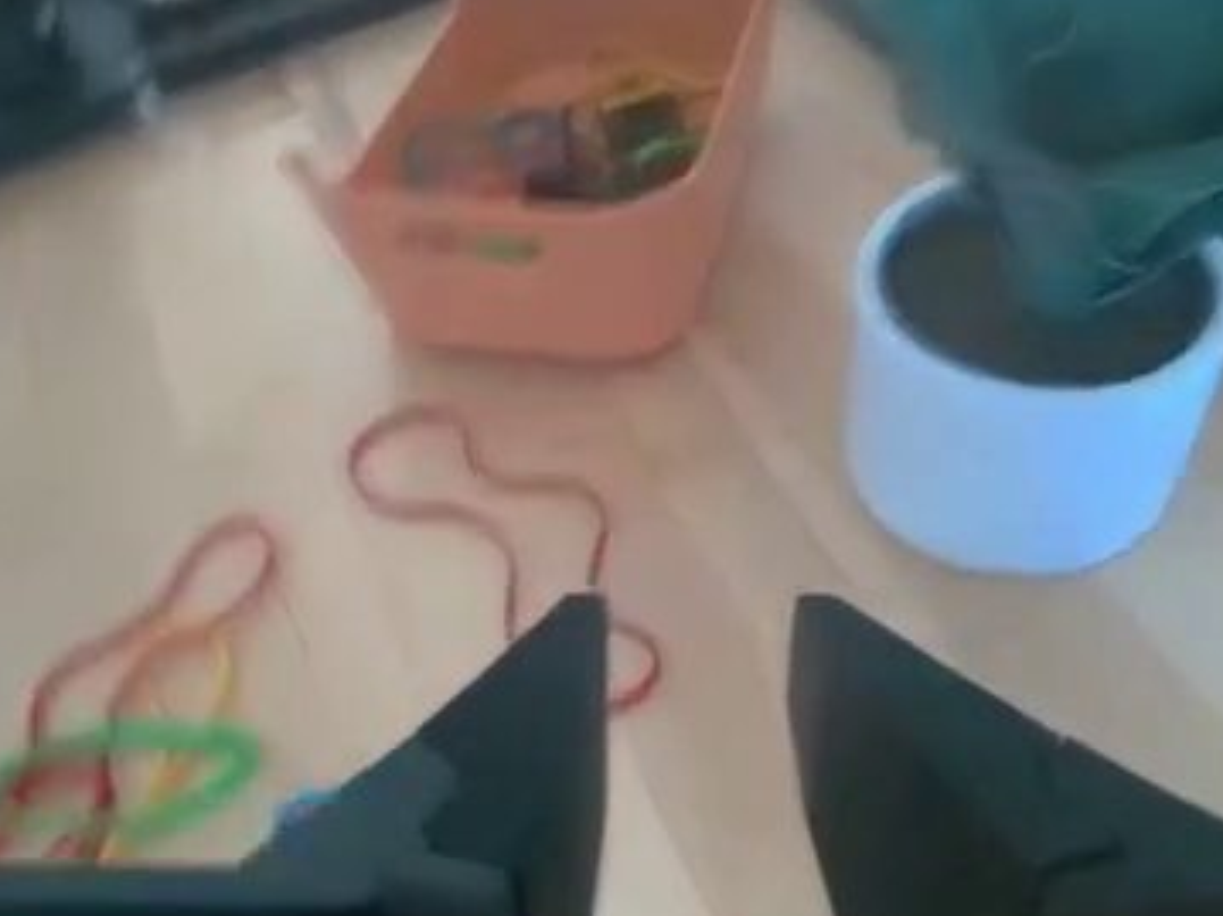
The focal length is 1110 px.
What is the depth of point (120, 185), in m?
0.52
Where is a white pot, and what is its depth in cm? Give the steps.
Location: (1013, 475)
Edge pixels: (854, 348), (1195, 430)
Apparent span = sqrt((1195 - 854)^2 + (430 - 348)^2) = 351 px
Physical span: about 8.9 cm
Distance from the camera = focal length * physical span / apparent span = 1110 * 8.9 / 351 = 28.1 cm
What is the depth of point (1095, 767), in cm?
7.2
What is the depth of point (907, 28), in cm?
23.2
